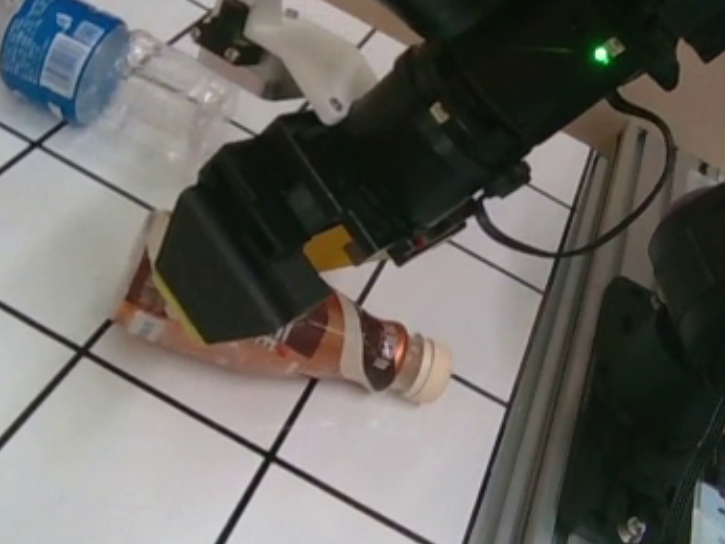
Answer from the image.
> How much further away from here is point (469, 331) than point (456, 224)?
Around 138 millimeters, I think.
> What depth would a depth sensor at the camera report for point (416, 402)?
About 423 millimeters from the camera.
> How far from the camera would you say point (370, 404) is?
I'd estimate 421 millimeters.
> In terms of distance to the camera, which is greater: point (178, 220) or point (40, 471)?
The more distant is point (40, 471).
> Point (469, 331) to point (40, 471), how far?
roughly 242 millimeters
> From where this photo was taken, how far away is point (21, 310)?
Around 390 millimeters.
